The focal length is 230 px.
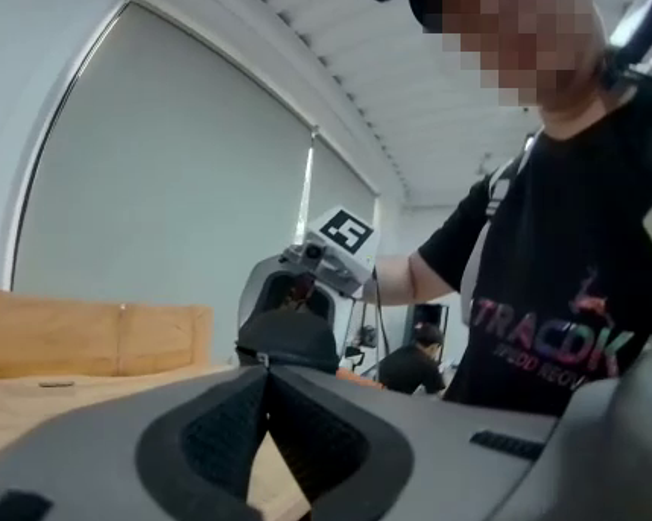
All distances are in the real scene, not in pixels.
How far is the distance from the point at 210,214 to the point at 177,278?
1.301 ft

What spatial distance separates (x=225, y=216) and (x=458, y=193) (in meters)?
3.893

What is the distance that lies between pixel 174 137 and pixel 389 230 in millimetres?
3312

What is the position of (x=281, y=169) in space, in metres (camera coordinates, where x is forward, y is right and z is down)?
(1.619, -0.307, -0.684)

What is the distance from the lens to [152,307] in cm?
67.7

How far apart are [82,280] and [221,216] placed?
779 mm

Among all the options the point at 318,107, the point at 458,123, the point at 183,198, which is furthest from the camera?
the point at 458,123

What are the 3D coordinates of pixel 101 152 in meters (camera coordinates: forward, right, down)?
(0.601, -0.904, -0.467)

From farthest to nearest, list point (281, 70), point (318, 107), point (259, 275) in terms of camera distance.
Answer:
point (318, 107) > point (281, 70) > point (259, 275)

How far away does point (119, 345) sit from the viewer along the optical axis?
54.8 cm

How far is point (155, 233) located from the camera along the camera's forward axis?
85.6 cm

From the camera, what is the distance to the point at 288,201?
1.689 metres

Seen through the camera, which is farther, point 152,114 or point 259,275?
point 152,114

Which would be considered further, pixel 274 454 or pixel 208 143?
pixel 208 143

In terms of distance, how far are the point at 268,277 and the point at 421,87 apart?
232.3 cm

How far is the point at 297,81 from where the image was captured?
149.1 cm

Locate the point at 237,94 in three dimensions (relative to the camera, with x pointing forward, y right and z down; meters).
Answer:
(1.217, -0.516, -1.095)

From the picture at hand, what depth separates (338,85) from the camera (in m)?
1.783

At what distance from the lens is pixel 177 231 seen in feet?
3.127

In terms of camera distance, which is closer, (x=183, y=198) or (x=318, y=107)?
(x=183, y=198)

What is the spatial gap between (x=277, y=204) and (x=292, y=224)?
0.213 metres

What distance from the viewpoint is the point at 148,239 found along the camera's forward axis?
2.709 ft

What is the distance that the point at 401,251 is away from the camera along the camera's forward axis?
13.037ft
